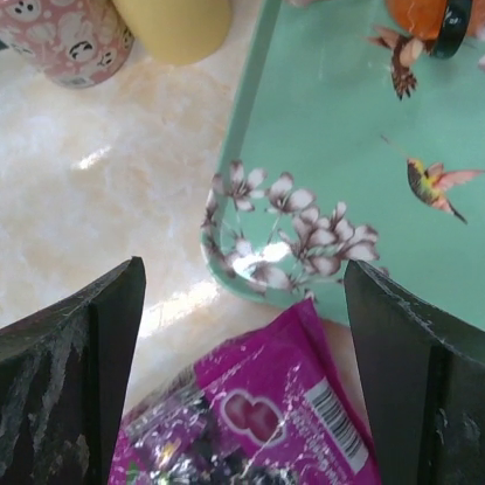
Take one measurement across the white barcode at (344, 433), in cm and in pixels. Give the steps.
Real size ≈ 4.6 cm
Opposite edges: (314, 387), (364, 463)
Size in the image = √((364 - 314)² + (463 - 387)²) = 91 px
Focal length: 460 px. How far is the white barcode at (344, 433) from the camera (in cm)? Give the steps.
Depth = focal length × real size / size in the image = 460 × 4.6 / 91 = 23.3 cm
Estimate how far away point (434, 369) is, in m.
0.078
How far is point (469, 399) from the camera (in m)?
0.066
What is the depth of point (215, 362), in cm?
26.1
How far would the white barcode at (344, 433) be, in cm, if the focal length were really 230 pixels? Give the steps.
Depth = focal length × real size / size in the image = 230 × 4.6 / 91 = 11.6 cm
